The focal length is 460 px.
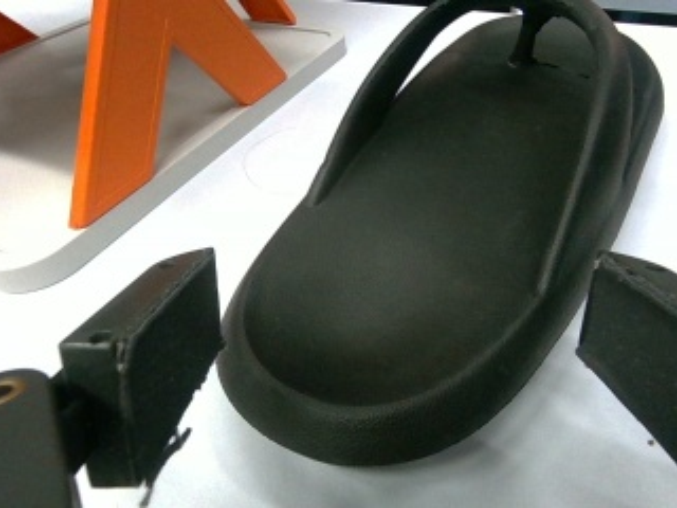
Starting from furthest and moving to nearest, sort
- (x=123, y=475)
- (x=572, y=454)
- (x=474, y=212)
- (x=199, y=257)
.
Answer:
1. (x=474, y=212)
2. (x=572, y=454)
3. (x=199, y=257)
4. (x=123, y=475)

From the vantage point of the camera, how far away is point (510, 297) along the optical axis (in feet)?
0.404

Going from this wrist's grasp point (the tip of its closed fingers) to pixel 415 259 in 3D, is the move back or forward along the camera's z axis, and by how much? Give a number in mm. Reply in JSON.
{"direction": "forward", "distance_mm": 28}

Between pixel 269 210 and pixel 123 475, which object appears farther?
pixel 269 210

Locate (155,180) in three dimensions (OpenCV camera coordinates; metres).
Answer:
(-0.080, -0.032, 0.205)

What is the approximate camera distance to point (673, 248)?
16.3cm

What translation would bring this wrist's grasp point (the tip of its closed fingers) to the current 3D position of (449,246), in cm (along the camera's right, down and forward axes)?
(2.2, -0.9, 3.1)

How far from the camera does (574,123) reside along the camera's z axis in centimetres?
19.3

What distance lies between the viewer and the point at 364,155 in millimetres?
178

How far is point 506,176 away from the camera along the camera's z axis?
0.167 m

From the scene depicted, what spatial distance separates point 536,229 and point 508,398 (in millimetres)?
58

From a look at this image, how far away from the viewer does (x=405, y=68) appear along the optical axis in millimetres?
188

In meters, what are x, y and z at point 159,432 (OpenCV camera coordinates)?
(-0.029, 0.029, 0.075)

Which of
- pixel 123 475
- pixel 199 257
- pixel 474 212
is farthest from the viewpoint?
pixel 474 212

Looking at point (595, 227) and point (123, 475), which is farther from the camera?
point (595, 227)

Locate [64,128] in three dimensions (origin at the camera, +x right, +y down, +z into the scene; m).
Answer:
(-0.148, -0.068, 0.253)

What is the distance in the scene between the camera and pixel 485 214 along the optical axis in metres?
0.152

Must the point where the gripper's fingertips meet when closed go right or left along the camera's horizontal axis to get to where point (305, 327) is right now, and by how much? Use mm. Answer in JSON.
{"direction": "left", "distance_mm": 22}

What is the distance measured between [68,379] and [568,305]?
0.118 m

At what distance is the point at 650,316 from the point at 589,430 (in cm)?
6.1

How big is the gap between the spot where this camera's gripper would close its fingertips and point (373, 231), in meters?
0.040

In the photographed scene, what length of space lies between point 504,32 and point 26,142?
271mm

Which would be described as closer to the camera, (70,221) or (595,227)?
(595,227)

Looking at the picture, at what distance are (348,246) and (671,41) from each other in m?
0.291

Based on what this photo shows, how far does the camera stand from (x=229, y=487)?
11.8 cm

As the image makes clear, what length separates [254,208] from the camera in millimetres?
200

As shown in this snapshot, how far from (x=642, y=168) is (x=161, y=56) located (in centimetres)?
19.5
